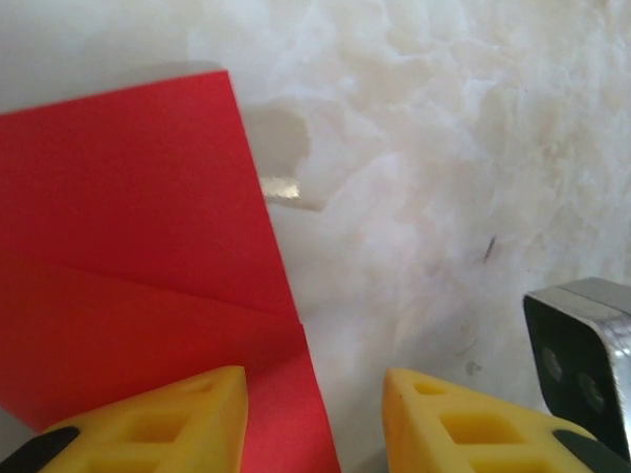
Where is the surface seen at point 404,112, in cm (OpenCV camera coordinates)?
(2.7, -3.8, 12.5)

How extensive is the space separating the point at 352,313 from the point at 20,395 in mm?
81

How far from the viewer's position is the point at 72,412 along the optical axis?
7.6 centimetres

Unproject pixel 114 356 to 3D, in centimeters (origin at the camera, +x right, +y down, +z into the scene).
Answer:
(-3.8, 2.3, 7.8)

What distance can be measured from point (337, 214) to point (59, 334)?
0.071m

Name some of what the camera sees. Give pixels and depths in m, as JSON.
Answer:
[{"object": "grey metal block", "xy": [596, 364], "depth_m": 0.093}]

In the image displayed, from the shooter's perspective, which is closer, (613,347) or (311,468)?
(613,347)

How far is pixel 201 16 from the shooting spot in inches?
3.33

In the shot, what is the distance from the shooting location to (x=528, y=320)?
0.415 ft

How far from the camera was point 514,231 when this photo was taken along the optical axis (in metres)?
0.176

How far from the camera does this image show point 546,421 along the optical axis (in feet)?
0.218

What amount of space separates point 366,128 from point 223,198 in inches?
2.01

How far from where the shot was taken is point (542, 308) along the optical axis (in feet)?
0.376

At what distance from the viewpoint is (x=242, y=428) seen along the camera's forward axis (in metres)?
0.089

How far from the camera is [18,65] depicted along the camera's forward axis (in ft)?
0.220

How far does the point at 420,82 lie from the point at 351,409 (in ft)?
0.341

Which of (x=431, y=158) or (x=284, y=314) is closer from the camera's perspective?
(x=284, y=314)

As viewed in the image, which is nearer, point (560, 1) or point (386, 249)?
point (386, 249)
